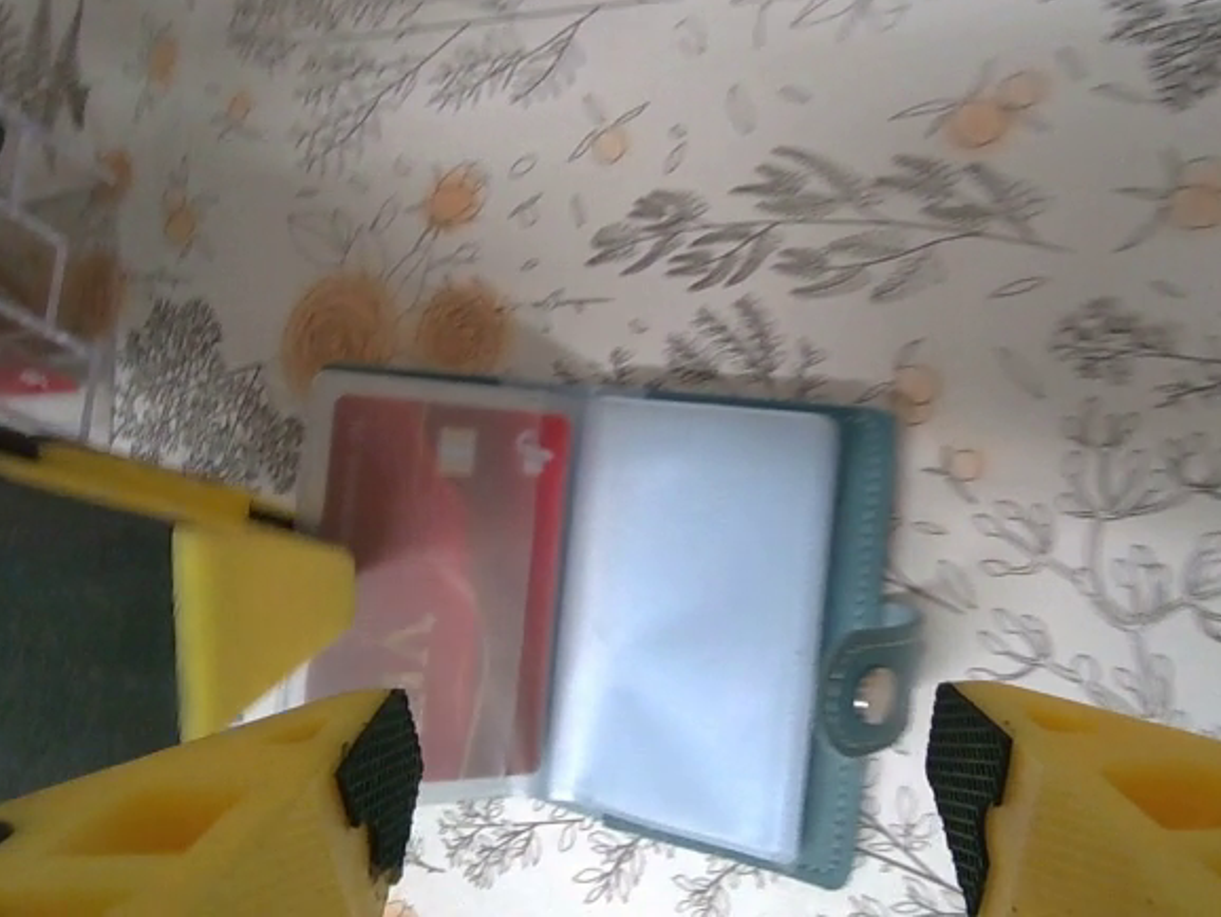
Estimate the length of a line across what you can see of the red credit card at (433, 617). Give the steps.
Physical size ~ 8.4 cm
Edge pixels: (422, 741), (452, 407)
Size in the image = sqrt((452 - 422)**2 + (741 - 407)**2) = 335 px
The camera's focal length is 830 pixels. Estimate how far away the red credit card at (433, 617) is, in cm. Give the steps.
Distance = focal length * physical size / size in the image = 830 * 8.4 / 335 = 20.8 cm
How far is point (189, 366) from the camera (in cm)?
25.8
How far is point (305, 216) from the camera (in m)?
0.247
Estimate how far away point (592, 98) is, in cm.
21.7
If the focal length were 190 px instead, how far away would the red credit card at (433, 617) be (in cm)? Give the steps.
Distance = focal length * physical size / size in the image = 190 * 8.4 / 335 = 4.8 cm
